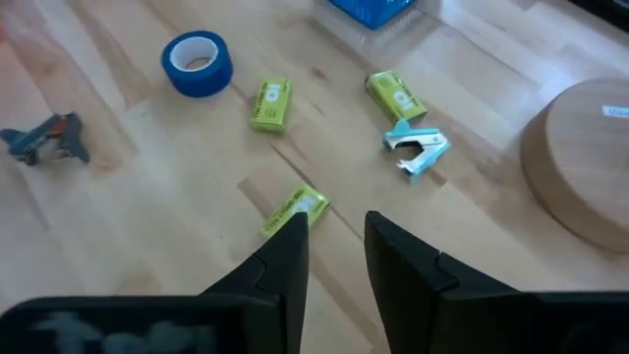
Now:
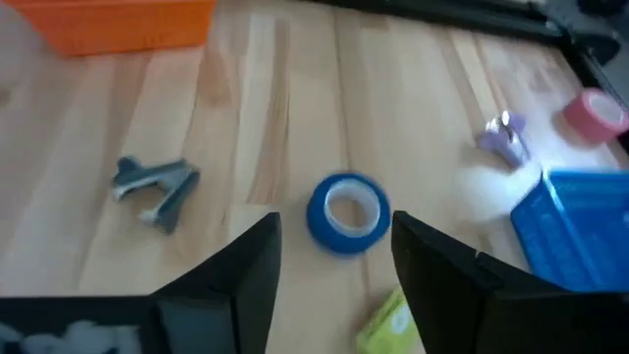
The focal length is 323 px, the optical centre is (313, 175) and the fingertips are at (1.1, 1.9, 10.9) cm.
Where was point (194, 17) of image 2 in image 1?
out of view
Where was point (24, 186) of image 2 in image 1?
out of view
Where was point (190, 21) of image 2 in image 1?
out of view
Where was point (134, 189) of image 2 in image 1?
[35, 149]
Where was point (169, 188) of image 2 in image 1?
[61, 134]
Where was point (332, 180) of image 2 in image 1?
[169, 48]
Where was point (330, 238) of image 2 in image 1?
[200, 86]
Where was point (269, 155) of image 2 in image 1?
[120, 71]
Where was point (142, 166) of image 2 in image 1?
[24, 132]
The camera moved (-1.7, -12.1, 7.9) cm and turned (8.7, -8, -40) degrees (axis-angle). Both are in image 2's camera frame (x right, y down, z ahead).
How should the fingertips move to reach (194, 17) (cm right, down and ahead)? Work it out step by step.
In image 1: out of view, so can't triangulate
Depth ≈ 28.3 cm
Right of the camera ≈ -10.6 cm
Down from the camera ≈ -14.0 cm
From the fingertips = (right, down, depth) − fingertips = (-10.6, -14.0, 28.3) − (1.1, 1.9, 10.9) = (-11.7, -15.9, 17.4) cm
Would closing now pinch that exact spot? no
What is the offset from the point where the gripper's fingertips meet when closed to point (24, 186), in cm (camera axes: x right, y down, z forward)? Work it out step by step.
In image 1: out of view, so can't triangulate
Depth ≈ 21.8 cm
Right of the camera ≈ -19.9 cm
Down from the camera ≈ 0.8 cm
From the fingertips = (right, down, depth) − fingertips = (-19.9, 0.8, 21.8) − (1.1, 1.9, 10.9) = (-21.0, -1.1, 10.9) cm
Would closing now pinch that exact spot? no
